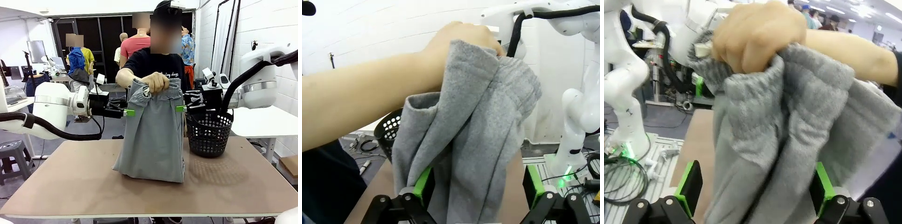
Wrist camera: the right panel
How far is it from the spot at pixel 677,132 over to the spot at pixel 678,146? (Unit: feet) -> 4.6 feet
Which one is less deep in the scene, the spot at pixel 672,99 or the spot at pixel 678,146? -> the spot at pixel 678,146
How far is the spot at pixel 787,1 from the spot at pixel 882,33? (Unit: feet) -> 11.1 feet
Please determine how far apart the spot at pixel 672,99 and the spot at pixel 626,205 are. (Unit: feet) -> 7.6 feet
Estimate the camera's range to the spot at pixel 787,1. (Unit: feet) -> 12.4 feet
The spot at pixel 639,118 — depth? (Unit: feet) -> 2.2 feet
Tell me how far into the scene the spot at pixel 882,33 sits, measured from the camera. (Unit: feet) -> 15.5 feet
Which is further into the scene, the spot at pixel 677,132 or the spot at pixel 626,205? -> the spot at pixel 677,132
